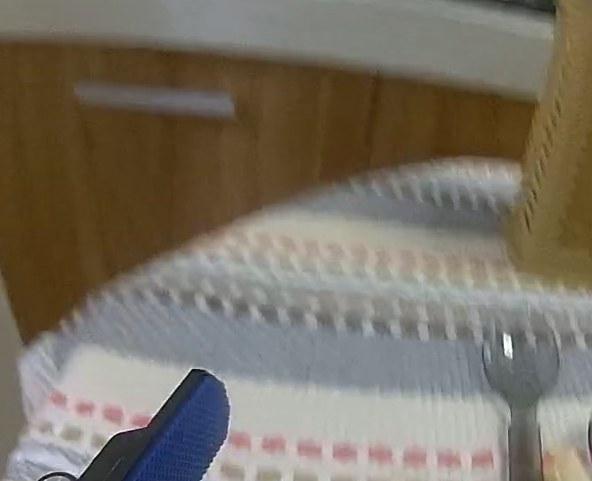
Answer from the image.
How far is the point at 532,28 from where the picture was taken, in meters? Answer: 0.329
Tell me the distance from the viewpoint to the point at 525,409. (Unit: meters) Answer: 0.202
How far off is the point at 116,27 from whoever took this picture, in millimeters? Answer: 381
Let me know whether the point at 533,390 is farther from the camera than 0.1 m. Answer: Yes
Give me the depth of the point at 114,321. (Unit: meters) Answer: 0.243
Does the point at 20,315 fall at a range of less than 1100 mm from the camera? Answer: Yes
